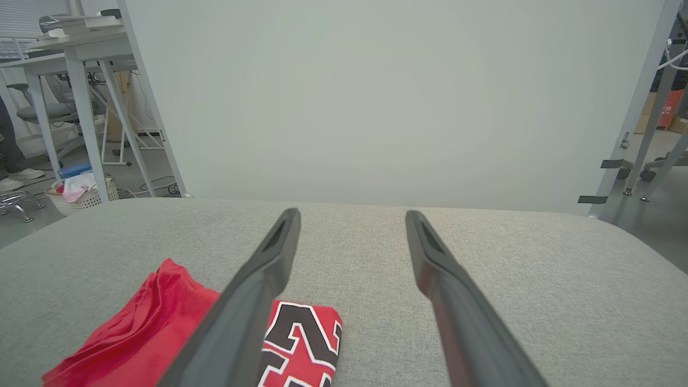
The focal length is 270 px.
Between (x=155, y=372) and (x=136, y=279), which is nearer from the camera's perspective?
(x=155, y=372)

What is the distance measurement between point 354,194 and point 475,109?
37.0cm

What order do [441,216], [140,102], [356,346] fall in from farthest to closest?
[140,102] → [441,216] → [356,346]

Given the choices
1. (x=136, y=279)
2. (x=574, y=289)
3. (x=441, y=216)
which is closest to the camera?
(x=574, y=289)

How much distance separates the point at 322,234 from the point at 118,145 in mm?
2962

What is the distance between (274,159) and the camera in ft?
2.501

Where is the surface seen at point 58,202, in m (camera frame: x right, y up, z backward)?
(-1.442, -0.047, -1.284)

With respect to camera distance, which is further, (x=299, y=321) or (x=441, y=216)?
(x=441, y=216)

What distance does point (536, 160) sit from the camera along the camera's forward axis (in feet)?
2.019

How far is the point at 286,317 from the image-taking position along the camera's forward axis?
0.779 feet

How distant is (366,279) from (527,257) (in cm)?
21.1

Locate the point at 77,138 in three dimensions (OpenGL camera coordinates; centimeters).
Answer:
(-255.5, 52.5, -245.1)

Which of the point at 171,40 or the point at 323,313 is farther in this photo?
the point at 171,40

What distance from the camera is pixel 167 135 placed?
0.804 m

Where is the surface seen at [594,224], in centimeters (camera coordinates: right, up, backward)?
(42.0, -5.2, -42.2)

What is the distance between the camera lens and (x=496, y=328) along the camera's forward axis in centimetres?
6.0

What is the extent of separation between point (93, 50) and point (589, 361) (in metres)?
1.457

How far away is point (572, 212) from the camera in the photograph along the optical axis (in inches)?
25.76

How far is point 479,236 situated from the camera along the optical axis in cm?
37.8

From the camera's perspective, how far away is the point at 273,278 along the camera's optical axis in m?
0.080

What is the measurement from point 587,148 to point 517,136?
159mm

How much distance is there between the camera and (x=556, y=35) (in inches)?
19.76
